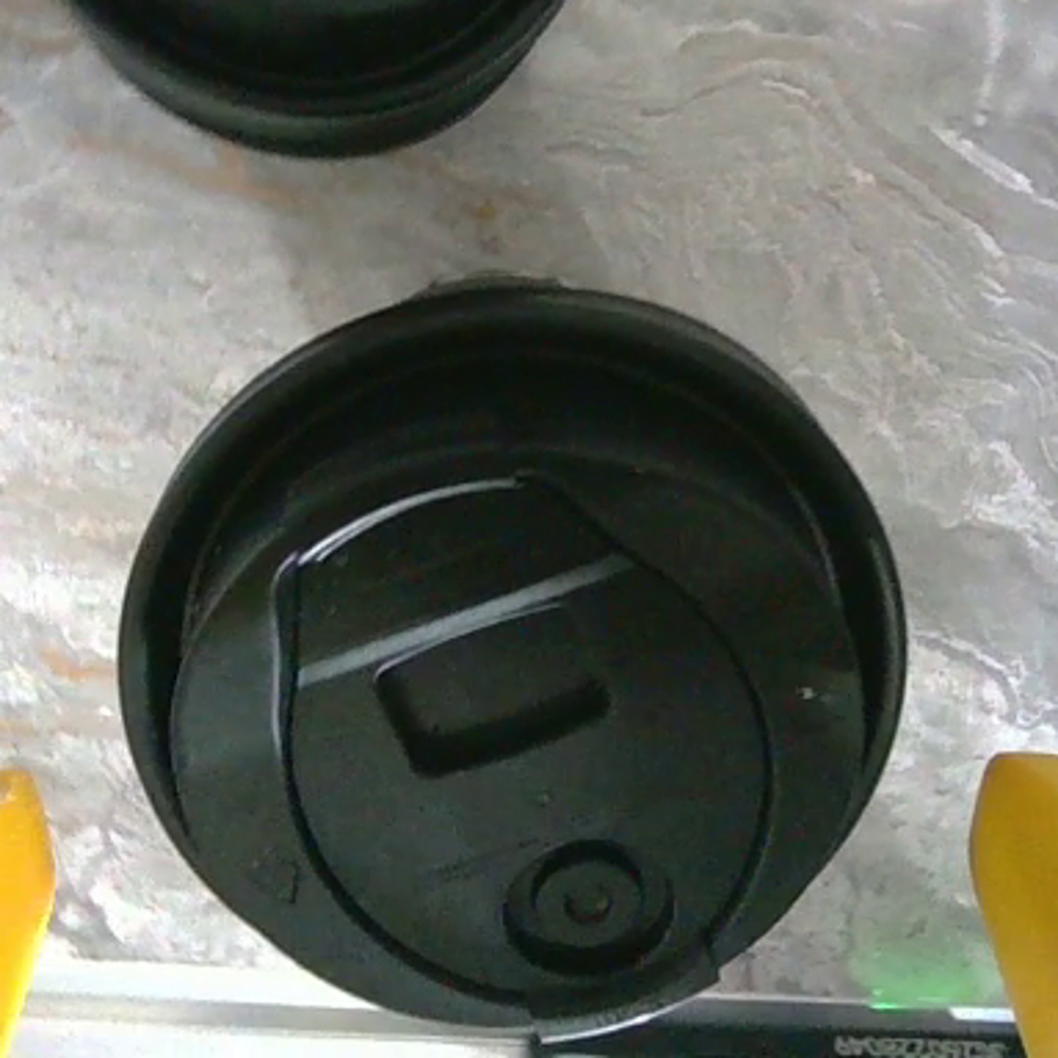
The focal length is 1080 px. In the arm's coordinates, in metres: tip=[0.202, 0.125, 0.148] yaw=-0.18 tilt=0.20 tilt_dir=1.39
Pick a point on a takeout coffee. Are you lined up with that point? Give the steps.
Takeout coffee: at (512, 656)
Going straight down, the gripper lands at: (510, 699)
Gap right in the picture ~ 0.000 m
Gap up in the picture ~ 0.005 m
Picture right, in the arm's axes = (cos(yaw), sin(yaw)) = (cos(-0.18), sin(-0.18)) = (0.984, -0.179)
Picture up, in the arm's axes = (-sin(yaw), cos(yaw)) = (0.179, 0.984)
Move = gap right * picture right + gap up * picture up = 0.000 * (0.984, -0.179) + 0.005 * (0.179, 0.984) = (0.001, 0.005) m
Goal = tip + move = (0.202, 0.125) + (0.001, 0.005) = (0.203, 0.130) m
Length of the move = sqrt(0.001**2 + 0.005**2) = 0.005 m
Lined up (within 0.02 m)? 0.005 < 0.02, so yes
